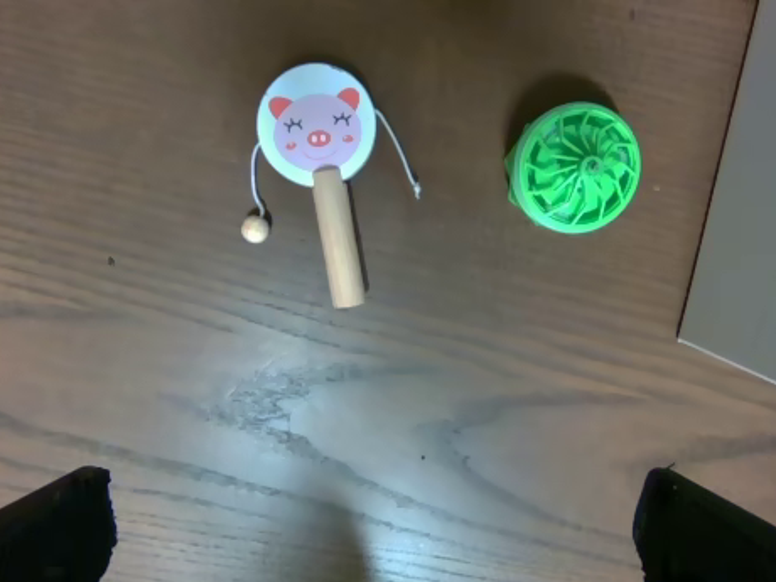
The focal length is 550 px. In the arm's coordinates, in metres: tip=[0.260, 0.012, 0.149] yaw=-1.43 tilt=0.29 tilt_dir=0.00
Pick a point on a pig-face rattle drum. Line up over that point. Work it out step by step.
Pig-face rattle drum: pixel (314, 145)
Going straight down, the gripper lands at: (350, 320)
Offset right in the picture ≈ -0.016 m
Offset up in the picture ≈ 0.076 m
Picture right, in the arm's axes = (cos(yaw), sin(yaw)) = (cos(-1.43), sin(-1.43)) = (0.140, -0.990)
Picture up, in the arm's axes = (-sin(yaw), cos(yaw)) = (0.990, 0.140)
Move = offset right × picture right + offset up × picture up = -0.016 × (0.140, -0.990) + 0.076 × (0.990, 0.140) = (0.073, 0.026) m
New position = tip + move = (0.260, 0.012) + (0.073, 0.026) = (0.333, 0.038) m
Distance to move = √(0.073² + 0.026²) = 0.077 m
Lined up before the move (within 0.02 m)? 0.077 ≥ 0.02, so no
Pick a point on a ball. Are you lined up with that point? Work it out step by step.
Ball: pixel (574, 166)
Going straight down, the gripper lands at: (350, 320)
Offset right in the picture ≈ 0.087 m
Offset up in the picture ≈ 0.068 m
Picture right, in the arm's axes = (cos(yaw), sin(yaw)) = (cos(-1.43), sin(-1.43)) = (0.140, -0.990)
Picture up, in the arm's axes = (-sin(yaw), cos(yaw)) = (0.990, 0.140)
Move = offset right × picture right + offset up × picture up = 0.087 × (0.140, -0.990) + 0.068 × (0.990, 0.140) = (0.080, -0.077) m
New position = tip + move = (0.260, 0.012) + (0.080, -0.077) = (0.340, -0.065) m
Distance to move = √(0.080² + (-0.077)²) = 0.111 m
Lined up (within 0.02 m)? 0.111 ≥ 0.02, so no
